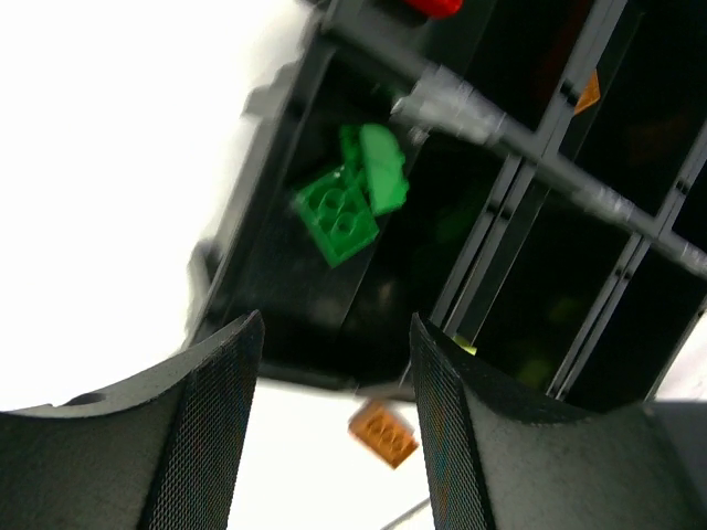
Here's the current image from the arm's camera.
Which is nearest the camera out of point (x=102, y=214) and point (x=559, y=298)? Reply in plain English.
Of point (x=102, y=214) and point (x=559, y=298), the shallower in depth is point (x=102, y=214).
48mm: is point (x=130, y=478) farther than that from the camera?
Yes.
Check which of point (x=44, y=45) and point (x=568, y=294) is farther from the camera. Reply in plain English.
Between point (x=568, y=294) and point (x=44, y=45), the one that lies farther from the camera is point (x=568, y=294).
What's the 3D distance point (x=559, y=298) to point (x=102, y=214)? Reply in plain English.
Straight-line distance, point (x=559, y=298) to point (x=102, y=214): 290mm.
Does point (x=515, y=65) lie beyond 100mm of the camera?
Yes.
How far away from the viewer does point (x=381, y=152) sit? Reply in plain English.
From where the picture was taken, point (x=381, y=152) is about 234mm away.
